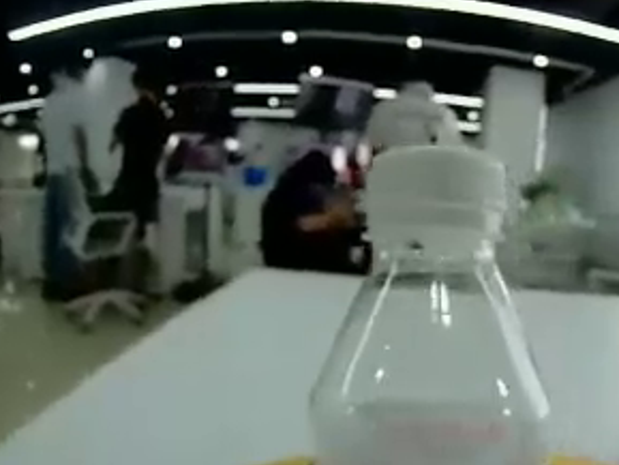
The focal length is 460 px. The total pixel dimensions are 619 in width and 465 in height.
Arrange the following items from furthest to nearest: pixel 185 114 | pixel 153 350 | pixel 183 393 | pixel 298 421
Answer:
pixel 185 114 > pixel 153 350 > pixel 183 393 > pixel 298 421

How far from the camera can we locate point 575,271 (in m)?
2.466

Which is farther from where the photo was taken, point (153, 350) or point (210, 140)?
point (210, 140)

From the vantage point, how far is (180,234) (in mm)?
3296

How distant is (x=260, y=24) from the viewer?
4.417 meters

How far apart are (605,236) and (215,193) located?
8.891 feet

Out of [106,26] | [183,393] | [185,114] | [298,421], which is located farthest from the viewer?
[106,26]

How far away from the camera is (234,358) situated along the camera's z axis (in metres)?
0.432

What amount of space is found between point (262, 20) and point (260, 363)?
459.2cm

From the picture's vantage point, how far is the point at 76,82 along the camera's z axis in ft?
9.353

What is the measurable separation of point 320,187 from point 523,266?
1418mm

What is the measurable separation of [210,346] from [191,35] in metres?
4.723

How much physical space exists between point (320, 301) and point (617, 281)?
214.9 centimetres

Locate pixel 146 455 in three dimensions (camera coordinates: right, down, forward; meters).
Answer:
(-0.115, 0.139, 0.261)

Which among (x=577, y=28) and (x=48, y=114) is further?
(x=577, y=28)

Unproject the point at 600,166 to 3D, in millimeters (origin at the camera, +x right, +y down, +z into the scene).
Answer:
(3205, -818, 4310)

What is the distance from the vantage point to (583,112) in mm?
4753

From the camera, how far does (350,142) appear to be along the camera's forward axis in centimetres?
304.2

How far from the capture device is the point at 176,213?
129.32 inches

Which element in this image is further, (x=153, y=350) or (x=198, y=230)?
(x=198, y=230)

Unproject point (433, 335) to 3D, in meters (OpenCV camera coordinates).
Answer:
(0.023, 0.019, 0.081)

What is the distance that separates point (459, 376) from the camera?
76mm

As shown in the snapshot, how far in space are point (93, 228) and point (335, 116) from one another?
67.86 inches
